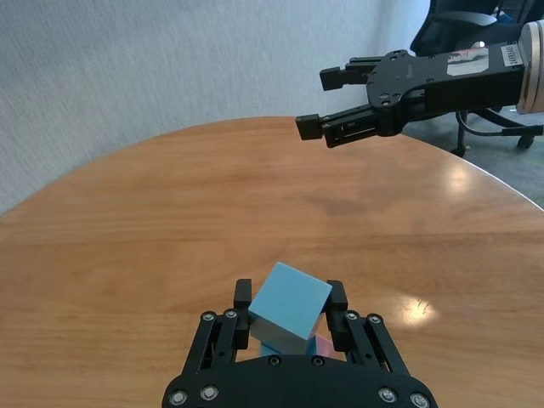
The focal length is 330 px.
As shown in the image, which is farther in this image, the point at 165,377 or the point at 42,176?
the point at 42,176

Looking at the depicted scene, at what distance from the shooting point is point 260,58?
71.4cm

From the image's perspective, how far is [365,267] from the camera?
0.903 ft

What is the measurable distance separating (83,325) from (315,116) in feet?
0.810

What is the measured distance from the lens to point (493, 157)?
5.129 feet

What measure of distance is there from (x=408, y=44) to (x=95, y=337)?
6.347ft

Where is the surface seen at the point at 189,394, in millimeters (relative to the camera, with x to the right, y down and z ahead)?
(-23, 54, 95)

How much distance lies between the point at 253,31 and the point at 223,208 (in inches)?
18.93

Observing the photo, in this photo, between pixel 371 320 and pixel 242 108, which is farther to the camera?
pixel 242 108

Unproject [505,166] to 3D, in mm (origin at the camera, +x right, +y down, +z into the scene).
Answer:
(1083, -188, 1508)

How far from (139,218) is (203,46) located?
36.2cm

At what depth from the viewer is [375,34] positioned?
127.8 cm

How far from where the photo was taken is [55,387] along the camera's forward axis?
231mm

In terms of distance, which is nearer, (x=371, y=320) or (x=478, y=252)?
(x=371, y=320)

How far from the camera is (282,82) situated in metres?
0.816

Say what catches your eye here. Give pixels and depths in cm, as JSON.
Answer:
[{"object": "held cube", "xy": [290, 308], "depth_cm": 15.4}]

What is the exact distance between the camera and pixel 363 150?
0.394m

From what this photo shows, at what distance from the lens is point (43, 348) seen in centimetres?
25.5
